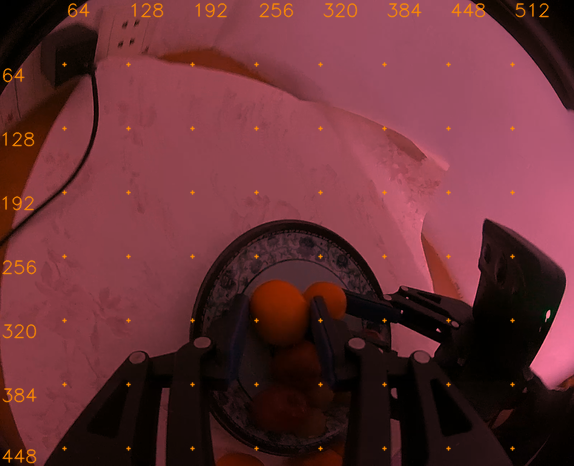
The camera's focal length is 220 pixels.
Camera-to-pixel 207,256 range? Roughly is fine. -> Approximately 5 inches.
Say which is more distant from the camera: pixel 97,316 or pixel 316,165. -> The farther one is pixel 316,165.
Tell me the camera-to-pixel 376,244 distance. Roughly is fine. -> I'd estimate 10 inches.
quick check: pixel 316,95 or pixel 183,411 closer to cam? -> The closer one is pixel 183,411.
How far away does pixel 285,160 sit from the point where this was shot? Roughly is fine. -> The camera is 9 inches from pixel 285,160.
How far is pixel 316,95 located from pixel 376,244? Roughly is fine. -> My estimate is 10 inches.
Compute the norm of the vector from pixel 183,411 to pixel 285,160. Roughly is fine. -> Around 9 inches.
